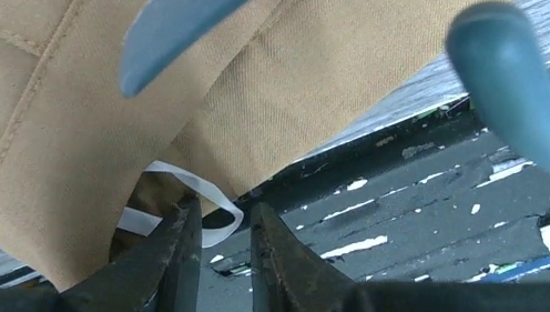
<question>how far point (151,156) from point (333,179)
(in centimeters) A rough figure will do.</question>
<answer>6 cm</answer>
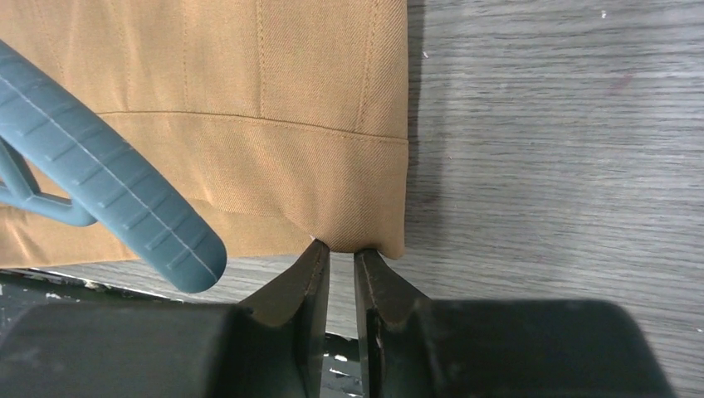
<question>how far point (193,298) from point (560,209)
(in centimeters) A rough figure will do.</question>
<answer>18 cm</answer>
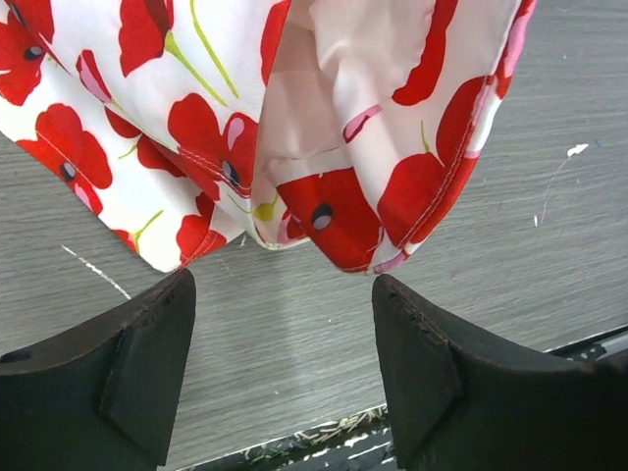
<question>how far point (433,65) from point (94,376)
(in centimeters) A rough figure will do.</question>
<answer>11 cm</answer>
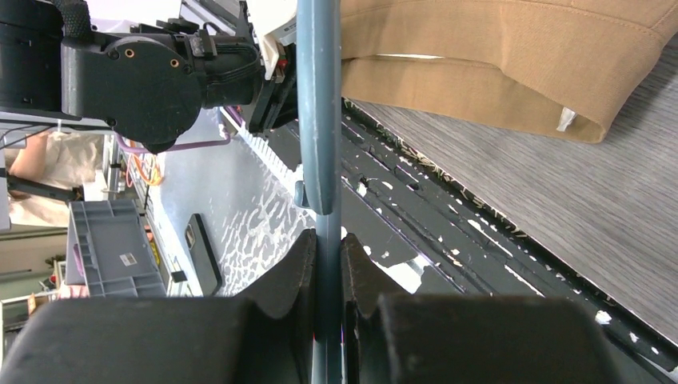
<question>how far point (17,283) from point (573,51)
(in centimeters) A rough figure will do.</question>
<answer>553 cm</answer>
